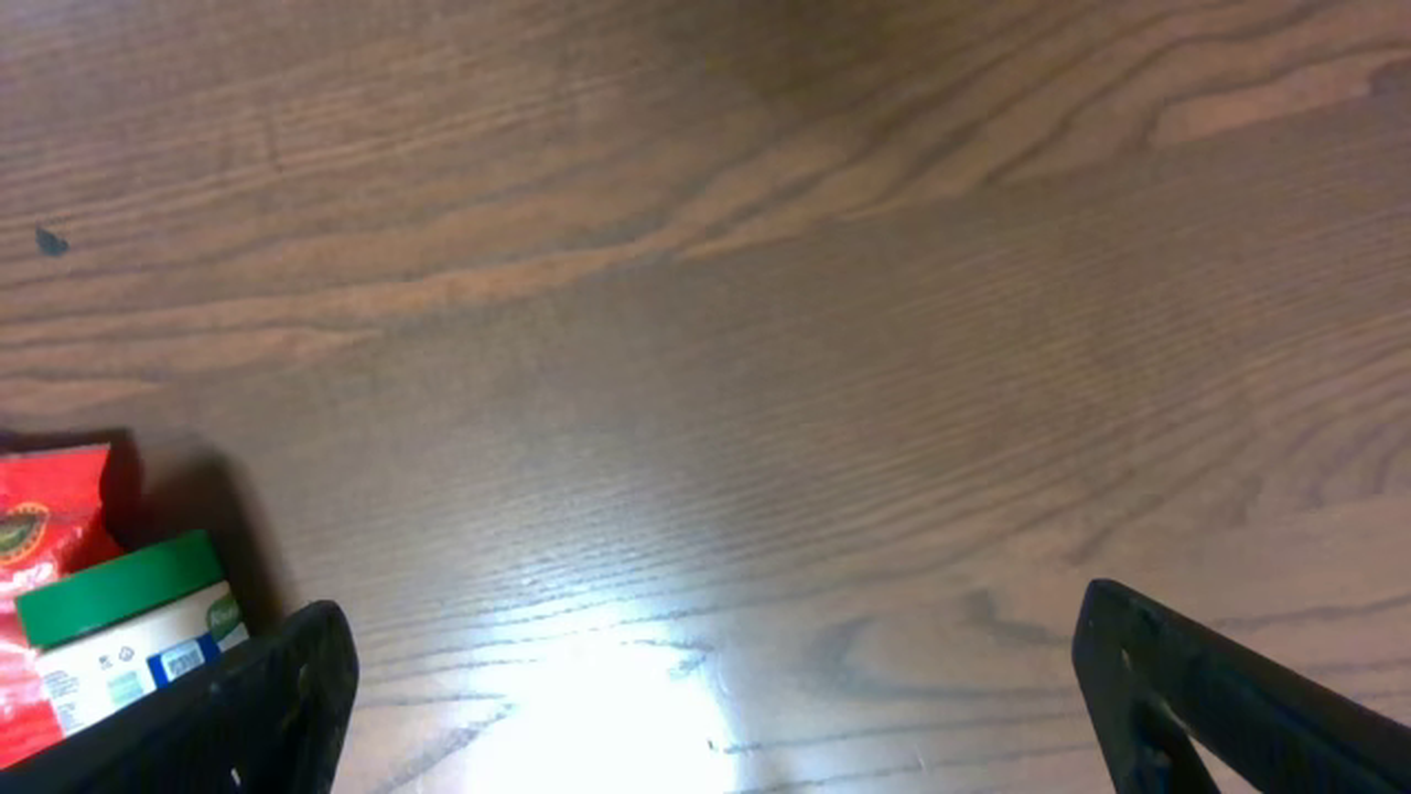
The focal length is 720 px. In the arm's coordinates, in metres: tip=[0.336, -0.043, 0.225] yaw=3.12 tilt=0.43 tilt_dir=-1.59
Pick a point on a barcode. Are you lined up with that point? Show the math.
Barcode: at (124, 680)
Spot straight below the gripper: (702, 472)
Error right in the picture ≈ -0.222 m
Error up in the picture ≈ -0.075 m
Picture right, in the arm's axes = (cos(yaw), sin(yaw)) = (cos(3.12), sin(3.12)) = (-1.000, 0.022)
Picture up, in the arm's axes = (-sin(yaw), cos(yaw)) = (-0.022, -1.000)
Move = error right × picture right + error up × picture up = -0.222 × (-1.000, 0.022) + (-0.075) × (-0.022, -1.000) = (0.224, 0.070) m
Goal = tip + move = (0.336, -0.043) + (0.224, 0.070) = (0.560, 0.027) m
Distance to move = √(0.224² + 0.070²) = 0.235 m
Lined up (within 0.02 m)? 0.235 ≥ 0.02, so no
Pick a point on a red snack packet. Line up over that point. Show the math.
Red snack packet: at (56, 541)
Spot straight below the gripper: (702, 472)
Error right in the picture ≈ -0.279 m
Error up in the picture ≈ -0.028 m
Picture right, in the arm's axes = (cos(yaw), sin(yaw)) = (cos(3.12), sin(3.12)) = (-1.000, 0.022)
Picture up, in the arm's axes = (-sin(yaw), cos(yaw)) = (-0.022, -1.000)
Move = error right × picture right + error up × picture up = -0.279 × (-1.000, 0.022) + (-0.028) × (-0.022, -1.000) = (0.280, 0.022) m
Goal = tip + move = (0.336, -0.043) + (0.280, 0.022) = (0.616, -0.021) m
Distance to move = √(0.280² + 0.022²) = 0.281 m
Lined up before the move (within 0.02 m)? 0.281 ≥ 0.02, so no
